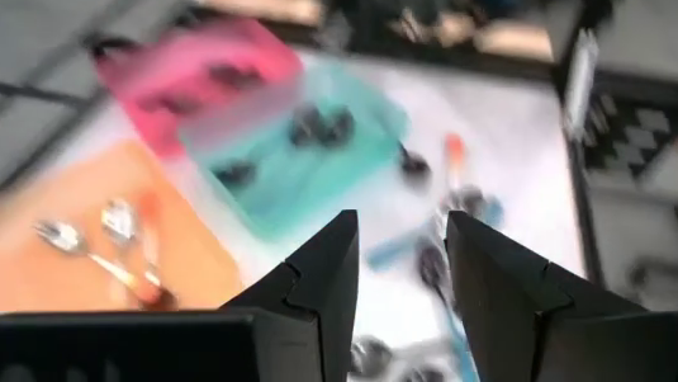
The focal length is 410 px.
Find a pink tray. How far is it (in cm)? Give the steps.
Position in the image: (176, 78)
Edge pixels: (126, 114), (258, 26)
Size in the image = √((258 - 126)² + (114 - 26)²) = 159 px
Physical size ≈ 26.0 cm
Distance = focal length × physical size / size in the image = 410 × 26.0 / 159 = 67.0 cm
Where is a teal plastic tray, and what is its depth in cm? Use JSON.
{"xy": [306, 177], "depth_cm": 55.4}
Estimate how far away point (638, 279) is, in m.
0.50
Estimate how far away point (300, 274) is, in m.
0.07
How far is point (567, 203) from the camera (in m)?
0.55
